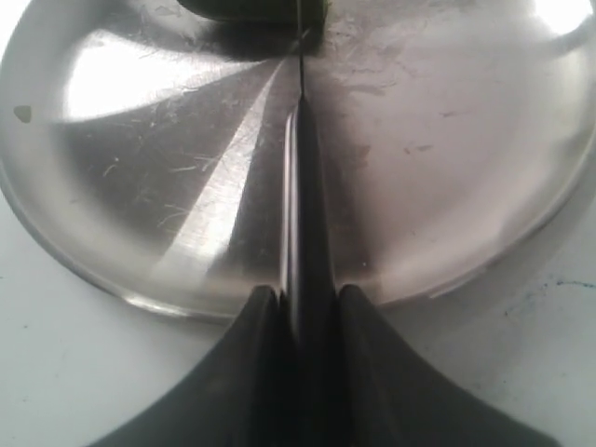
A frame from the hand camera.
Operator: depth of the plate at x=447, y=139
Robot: 6.7 inches
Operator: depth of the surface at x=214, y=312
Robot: 5.8 inches
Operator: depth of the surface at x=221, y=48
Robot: 7.7 inches
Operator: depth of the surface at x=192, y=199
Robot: 6.5 inches
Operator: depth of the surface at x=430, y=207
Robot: 6.2 inches
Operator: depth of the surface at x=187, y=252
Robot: 6.2 inches
